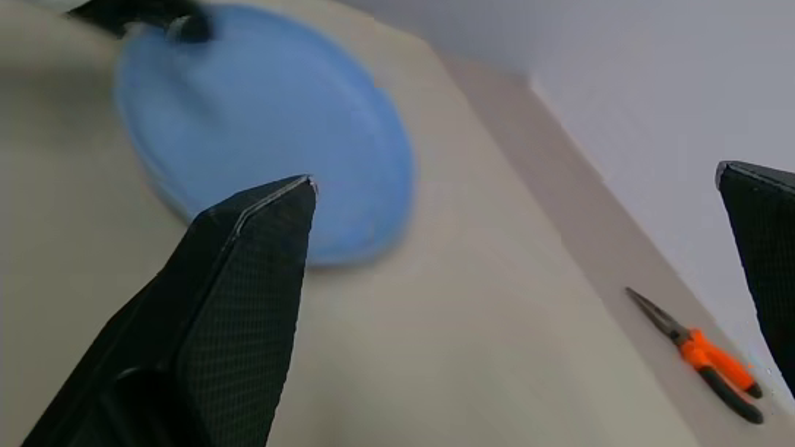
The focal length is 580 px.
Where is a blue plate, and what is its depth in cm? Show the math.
Position in the image: (209, 127)
Edge pixels: (117, 73), (413, 183)
Size in pixels = √((413 − 117)² + (183 − 73)²) = 316 px
True size ≈ 20.2 cm
Depth = focal length × true size / size in pixels = 580 × 20.2 / 316 = 37.1 cm
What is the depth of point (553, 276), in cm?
47.4
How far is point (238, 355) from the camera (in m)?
0.07
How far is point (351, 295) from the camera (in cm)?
32.6
